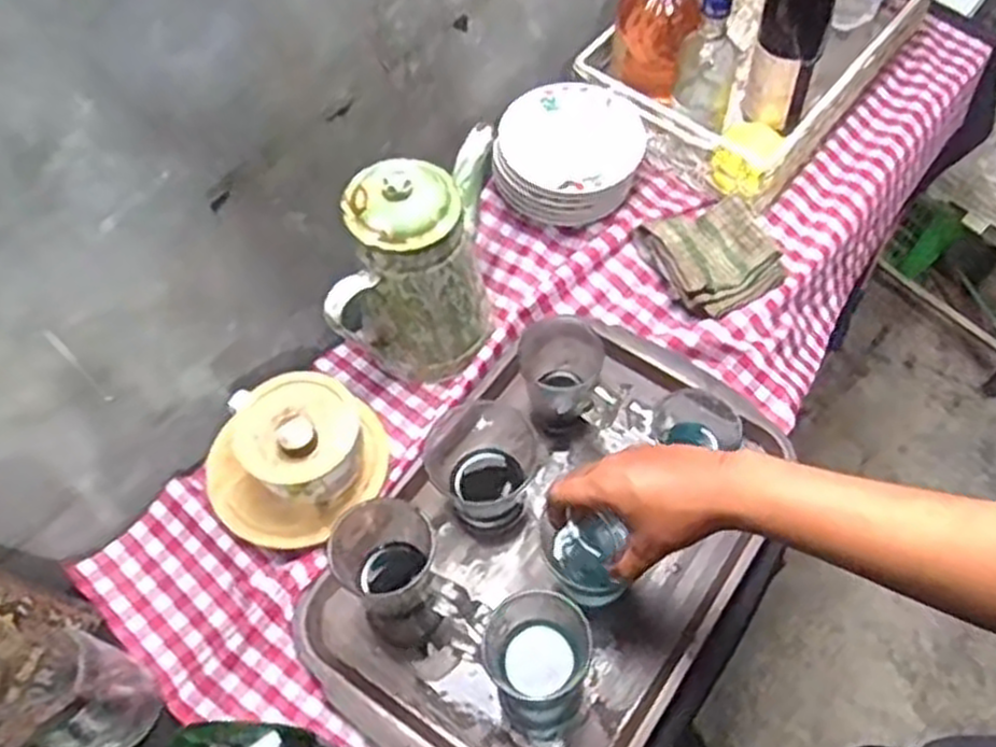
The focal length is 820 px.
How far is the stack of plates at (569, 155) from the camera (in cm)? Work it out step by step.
Endpoints: (492, 151), (646, 151)
Physical span ≈ 16.4 cm
Span in pixels = 646 - 492 = 154 px
Depth = focal length · physical span / span in pixels = 820 · 16.4 / 154 = 87.3 cm
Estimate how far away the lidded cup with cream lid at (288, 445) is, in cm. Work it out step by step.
Endpoints: (230, 436), (363, 436)
Physical span ≈ 11.3 cm
Span in pixels = 363 - 230 = 133 px
Depth = focal length · physical span / span in pixels = 820 · 11.3 / 133 = 69.7 cm
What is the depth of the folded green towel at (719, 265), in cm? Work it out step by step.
Endpoints: (661, 279), (766, 227)
Physical span ≈ 12.1 cm
Span in pixels = √((766 - 661)² + (279 - 227)²) = 117 px
Depth = focal length · physical span / span in pixels = 820 · 12.1 / 117 = 84.8 cm
